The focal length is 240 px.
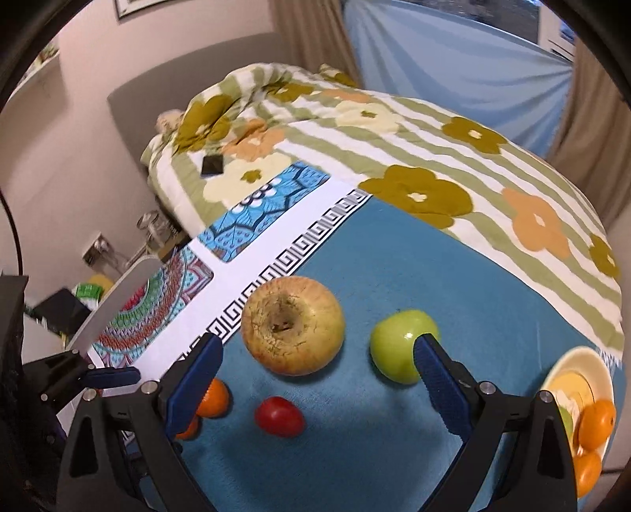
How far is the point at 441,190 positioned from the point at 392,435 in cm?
57.3

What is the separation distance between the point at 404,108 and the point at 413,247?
921 millimetres

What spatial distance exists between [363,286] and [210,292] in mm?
152

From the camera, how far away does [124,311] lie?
21.3cm

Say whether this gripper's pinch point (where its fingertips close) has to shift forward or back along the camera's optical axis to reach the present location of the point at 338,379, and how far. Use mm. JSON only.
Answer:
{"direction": "forward", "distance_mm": 48}

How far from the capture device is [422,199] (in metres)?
0.533

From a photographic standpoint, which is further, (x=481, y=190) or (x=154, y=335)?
(x=481, y=190)

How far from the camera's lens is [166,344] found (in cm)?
20.0

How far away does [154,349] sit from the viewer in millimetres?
197

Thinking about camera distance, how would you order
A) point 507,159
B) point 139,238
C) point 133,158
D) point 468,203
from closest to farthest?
point 468,203 → point 507,159 → point 133,158 → point 139,238

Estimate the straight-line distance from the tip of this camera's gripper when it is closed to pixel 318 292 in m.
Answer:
0.034

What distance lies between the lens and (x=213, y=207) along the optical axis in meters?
0.563

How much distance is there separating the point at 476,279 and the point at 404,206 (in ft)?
1.156

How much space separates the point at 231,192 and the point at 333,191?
0.397 m

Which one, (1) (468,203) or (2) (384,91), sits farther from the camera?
(2) (384,91)

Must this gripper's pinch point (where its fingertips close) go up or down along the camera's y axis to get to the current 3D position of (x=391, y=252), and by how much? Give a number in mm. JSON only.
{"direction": "up", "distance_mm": 54}

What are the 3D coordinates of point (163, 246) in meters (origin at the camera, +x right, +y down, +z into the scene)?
(-0.745, -0.114, 1.012)

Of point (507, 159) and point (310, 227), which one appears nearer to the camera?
point (310, 227)

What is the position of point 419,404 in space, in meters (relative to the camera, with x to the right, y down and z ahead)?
(0.083, 0.107, 0.158)

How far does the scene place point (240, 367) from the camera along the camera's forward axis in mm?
187

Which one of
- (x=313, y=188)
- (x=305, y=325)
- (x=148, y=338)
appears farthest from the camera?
(x=313, y=188)

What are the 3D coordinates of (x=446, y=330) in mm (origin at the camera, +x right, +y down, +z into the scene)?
(116, 55, 189)

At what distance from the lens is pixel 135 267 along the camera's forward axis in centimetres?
20.7

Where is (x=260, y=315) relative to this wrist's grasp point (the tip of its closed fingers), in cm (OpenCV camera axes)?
(-3.6, -0.7, 2.0)

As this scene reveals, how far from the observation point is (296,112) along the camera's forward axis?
2.689 feet

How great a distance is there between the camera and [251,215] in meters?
0.280

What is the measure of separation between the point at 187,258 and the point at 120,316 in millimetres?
112
